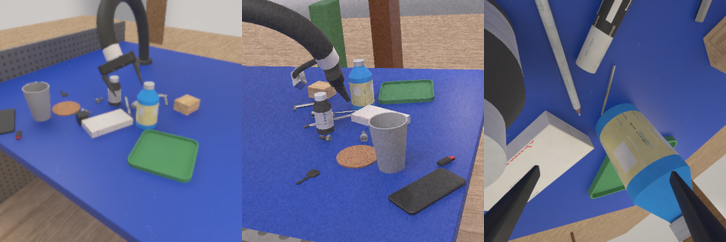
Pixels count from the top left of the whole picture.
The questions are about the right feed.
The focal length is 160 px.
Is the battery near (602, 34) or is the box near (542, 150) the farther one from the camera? the box
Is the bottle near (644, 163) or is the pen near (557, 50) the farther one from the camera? the bottle
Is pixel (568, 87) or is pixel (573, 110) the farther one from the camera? pixel (573, 110)
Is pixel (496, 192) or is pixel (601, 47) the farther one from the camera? pixel (496, 192)
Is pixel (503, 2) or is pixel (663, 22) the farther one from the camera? pixel (663, 22)
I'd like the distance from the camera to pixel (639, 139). 0.163 metres
